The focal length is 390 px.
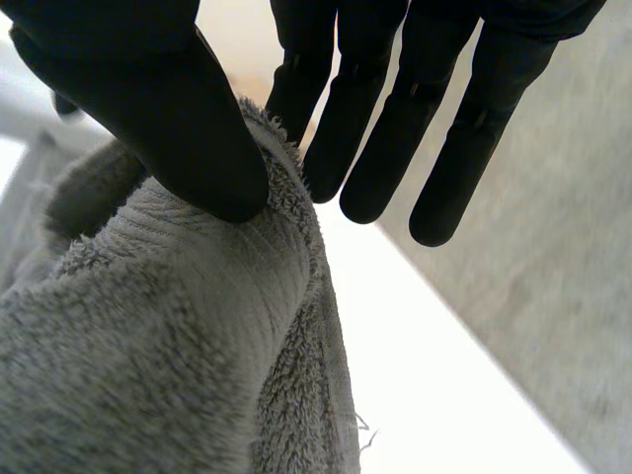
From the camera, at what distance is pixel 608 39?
592 millimetres

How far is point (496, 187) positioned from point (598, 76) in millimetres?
217

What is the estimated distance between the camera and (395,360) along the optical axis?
0.447m

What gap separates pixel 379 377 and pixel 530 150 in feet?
1.574

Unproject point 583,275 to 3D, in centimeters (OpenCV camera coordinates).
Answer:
(39.9, 6.1, 56.8)

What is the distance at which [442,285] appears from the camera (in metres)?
0.717

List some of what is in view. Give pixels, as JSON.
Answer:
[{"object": "towel", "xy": [178, 346]}]

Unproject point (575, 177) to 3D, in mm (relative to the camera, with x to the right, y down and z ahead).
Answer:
(405, -87, 595)

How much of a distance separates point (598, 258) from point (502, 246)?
13.6 centimetres

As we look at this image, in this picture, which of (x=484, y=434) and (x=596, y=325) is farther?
(x=596, y=325)

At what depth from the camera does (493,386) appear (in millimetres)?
555

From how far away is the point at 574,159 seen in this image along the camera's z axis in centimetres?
59.9

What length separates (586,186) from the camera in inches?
22.97

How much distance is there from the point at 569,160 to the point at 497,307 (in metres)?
0.259

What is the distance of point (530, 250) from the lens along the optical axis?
623mm

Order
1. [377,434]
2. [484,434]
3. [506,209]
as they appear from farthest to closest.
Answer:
[506,209], [484,434], [377,434]

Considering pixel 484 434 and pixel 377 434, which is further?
pixel 484 434

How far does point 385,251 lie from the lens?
2.409ft
